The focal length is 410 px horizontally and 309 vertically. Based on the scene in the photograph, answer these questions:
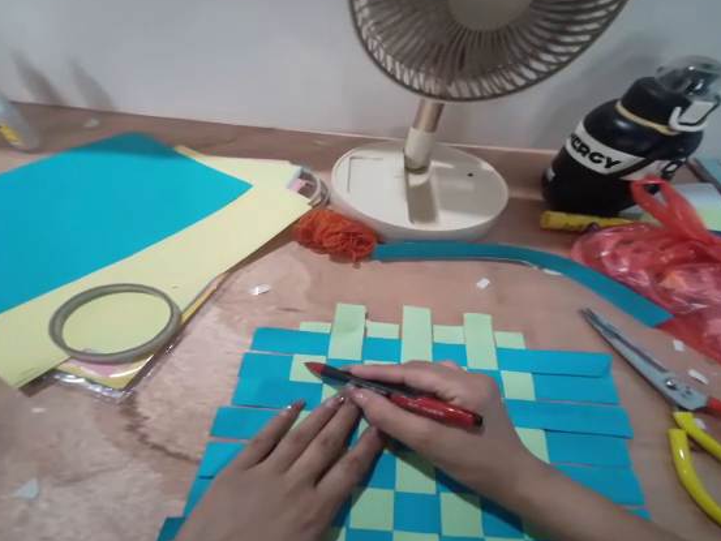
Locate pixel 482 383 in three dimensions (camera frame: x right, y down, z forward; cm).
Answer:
(7.4, 9.0, 24.3)

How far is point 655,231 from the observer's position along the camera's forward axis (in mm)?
401

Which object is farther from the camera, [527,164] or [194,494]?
[527,164]

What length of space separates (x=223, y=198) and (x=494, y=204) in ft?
0.92

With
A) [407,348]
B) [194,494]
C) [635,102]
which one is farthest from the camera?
[635,102]

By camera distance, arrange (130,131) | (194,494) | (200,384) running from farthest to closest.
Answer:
(130,131), (200,384), (194,494)

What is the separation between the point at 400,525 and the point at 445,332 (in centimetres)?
17.7

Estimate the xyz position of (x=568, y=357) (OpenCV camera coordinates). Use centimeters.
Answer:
(17.6, 9.7, 34.2)

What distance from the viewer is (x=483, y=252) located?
1.372 ft

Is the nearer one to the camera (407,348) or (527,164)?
(407,348)

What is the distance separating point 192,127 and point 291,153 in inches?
5.56

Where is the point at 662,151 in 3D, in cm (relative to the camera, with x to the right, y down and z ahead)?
(27.3, -14.2, 36.9)

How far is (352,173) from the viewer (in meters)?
0.43

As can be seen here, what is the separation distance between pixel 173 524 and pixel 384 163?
434 millimetres

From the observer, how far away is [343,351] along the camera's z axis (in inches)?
12.88

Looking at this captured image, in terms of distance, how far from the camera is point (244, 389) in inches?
11.89

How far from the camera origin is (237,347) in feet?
1.06

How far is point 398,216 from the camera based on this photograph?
0.40 meters

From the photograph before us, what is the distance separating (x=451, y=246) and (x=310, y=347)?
0.630ft

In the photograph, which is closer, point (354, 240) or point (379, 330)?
point (379, 330)

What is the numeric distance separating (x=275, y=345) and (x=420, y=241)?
7.46 inches

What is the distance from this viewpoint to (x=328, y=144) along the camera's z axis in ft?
1.73

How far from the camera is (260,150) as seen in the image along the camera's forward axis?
0.51 m
